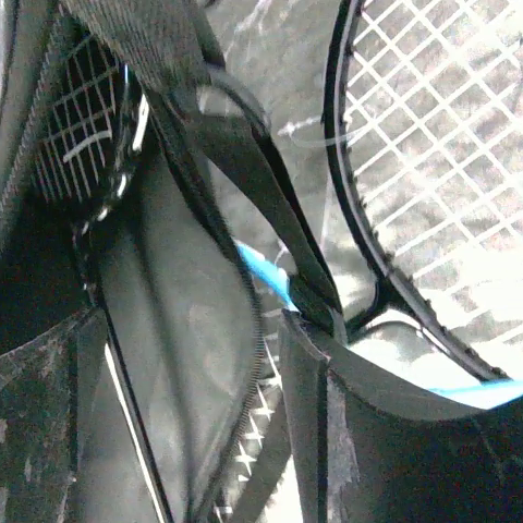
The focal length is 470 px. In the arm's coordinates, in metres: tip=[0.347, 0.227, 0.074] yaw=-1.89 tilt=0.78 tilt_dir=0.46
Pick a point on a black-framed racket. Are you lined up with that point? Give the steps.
Black-framed racket: at (496, 95)
Spot straight below the gripper: (266, 272)
Error right in the picture ≈ 0.066 m
Error up in the picture ≈ 0.067 m
Picture right, in the arm's axes = (cos(yaw), sin(yaw)) = (cos(-1.89), sin(-1.89)) = (-0.314, -0.949)
Picture up, in the arm's axes = (-sin(yaw), cos(yaw)) = (0.949, -0.314)
Move = error right * picture right + error up * picture up = 0.066 * (-0.314, -0.949) + 0.067 * (0.949, -0.314) = (0.043, -0.084) m
Target = tip + move = (0.347, 0.227) + (0.043, -0.084) = (0.390, 0.143) m
Distance to move = sqrt(0.043^2 + (-0.084)^2) = 0.094 m
Lined up (within 0.02 m)? 0.094 >= 0.02, so no
